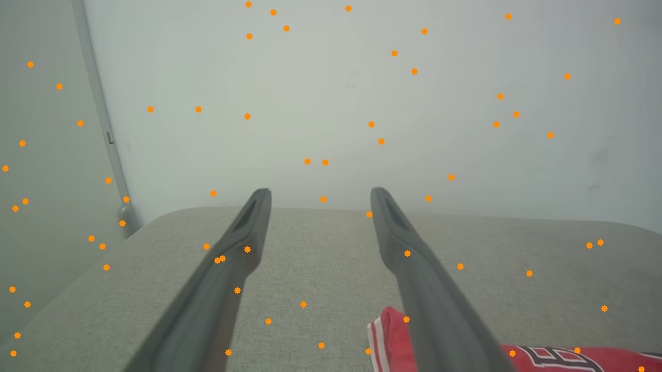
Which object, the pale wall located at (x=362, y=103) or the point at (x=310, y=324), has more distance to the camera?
the pale wall located at (x=362, y=103)
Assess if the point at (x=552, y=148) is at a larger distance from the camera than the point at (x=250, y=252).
yes
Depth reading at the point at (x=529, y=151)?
697 millimeters
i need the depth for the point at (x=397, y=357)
218 millimeters
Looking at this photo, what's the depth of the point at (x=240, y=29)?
604 millimeters
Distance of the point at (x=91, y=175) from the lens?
650 millimeters
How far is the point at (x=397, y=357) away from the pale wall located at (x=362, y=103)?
562 millimeters
